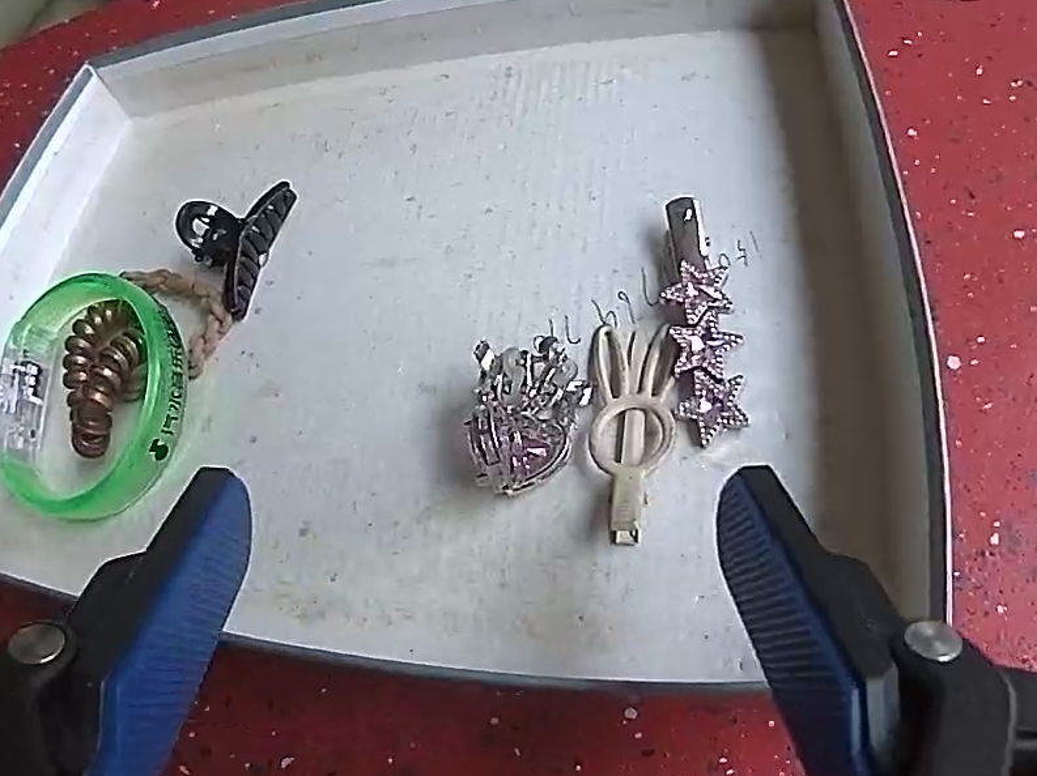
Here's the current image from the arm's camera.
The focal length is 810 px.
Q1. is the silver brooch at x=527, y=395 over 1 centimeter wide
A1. yes

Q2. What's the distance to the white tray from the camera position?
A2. 24.6 centimeters

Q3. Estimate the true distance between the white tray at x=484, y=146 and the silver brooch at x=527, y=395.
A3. 9.4 centimeters

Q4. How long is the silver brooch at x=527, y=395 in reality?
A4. 3.6 centimeters

